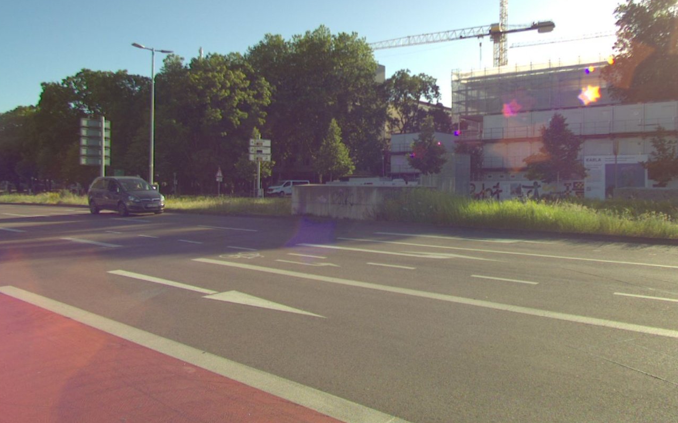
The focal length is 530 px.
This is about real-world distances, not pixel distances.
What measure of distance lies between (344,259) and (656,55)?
52.1 m

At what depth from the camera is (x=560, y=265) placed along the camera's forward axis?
8.48 metres

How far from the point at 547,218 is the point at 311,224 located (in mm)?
7454

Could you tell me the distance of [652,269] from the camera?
7.94m

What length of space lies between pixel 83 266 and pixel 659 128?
4305 cm

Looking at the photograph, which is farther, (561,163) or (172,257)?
(561,163)

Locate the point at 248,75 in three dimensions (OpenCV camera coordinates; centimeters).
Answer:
(-1191, -1735, 6863)

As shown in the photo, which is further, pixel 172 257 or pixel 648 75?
pixel 648 75

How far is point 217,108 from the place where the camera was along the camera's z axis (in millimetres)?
64550

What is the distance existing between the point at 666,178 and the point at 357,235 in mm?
34923

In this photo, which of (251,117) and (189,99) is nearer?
(189,99)

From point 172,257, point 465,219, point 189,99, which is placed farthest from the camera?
point 189,99

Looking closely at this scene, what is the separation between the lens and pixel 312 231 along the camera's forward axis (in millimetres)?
15103

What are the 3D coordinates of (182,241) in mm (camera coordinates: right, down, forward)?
(-3908, 709, 13421)

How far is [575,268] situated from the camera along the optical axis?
825 cm

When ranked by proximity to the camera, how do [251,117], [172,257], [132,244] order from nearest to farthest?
[172,257]
[132,244]
[251,117]

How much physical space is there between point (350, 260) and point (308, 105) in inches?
2593

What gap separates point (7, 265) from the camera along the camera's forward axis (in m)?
9.95

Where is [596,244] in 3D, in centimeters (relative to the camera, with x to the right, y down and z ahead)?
(540, 67, 1096)

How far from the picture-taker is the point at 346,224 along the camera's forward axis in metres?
16.9

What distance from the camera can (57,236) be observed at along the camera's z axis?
604 inches

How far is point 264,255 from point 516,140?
45392mm

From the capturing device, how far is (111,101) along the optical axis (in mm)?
74915
